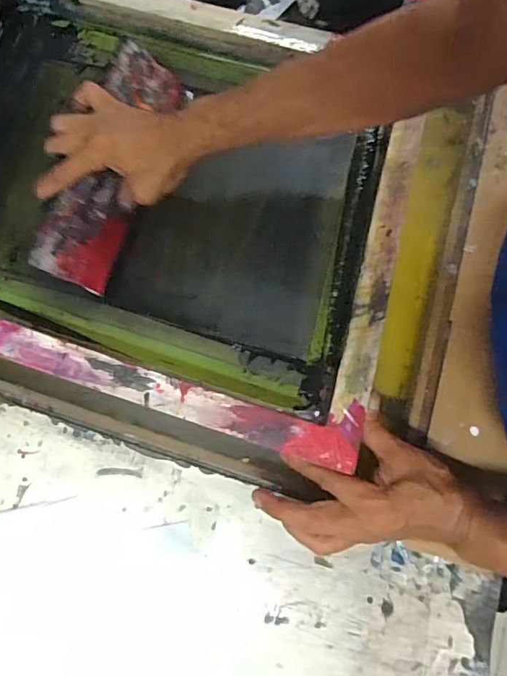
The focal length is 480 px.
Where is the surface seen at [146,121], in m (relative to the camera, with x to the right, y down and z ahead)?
(-0.093, -0.189, 0.382)

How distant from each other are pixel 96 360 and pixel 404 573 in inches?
12.66

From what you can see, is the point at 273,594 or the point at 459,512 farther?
the point at 273,594

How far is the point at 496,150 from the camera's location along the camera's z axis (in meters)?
0.505

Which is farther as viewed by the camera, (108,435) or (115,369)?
(108,435)

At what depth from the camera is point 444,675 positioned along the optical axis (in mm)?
467

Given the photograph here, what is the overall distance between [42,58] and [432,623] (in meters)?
0.658

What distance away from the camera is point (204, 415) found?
417 millimetres

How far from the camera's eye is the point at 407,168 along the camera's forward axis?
1.472 feet

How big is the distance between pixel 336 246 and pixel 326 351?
103 mm

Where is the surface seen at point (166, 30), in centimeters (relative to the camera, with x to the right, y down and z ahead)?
(-9.3, -33.2, 46.0)

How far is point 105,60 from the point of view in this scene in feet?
1.560

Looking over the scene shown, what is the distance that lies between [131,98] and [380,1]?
321 mm

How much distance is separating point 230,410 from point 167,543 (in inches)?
5.38

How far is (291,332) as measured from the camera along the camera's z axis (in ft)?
1.535

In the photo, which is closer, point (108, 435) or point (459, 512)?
point (459, 512)

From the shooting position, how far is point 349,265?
0.478 m

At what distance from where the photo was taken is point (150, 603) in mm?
455

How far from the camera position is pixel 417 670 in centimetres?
46.6

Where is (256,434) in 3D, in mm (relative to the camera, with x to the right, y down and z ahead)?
(1, 75, 420)

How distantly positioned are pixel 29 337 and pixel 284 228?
26.2 centimetres
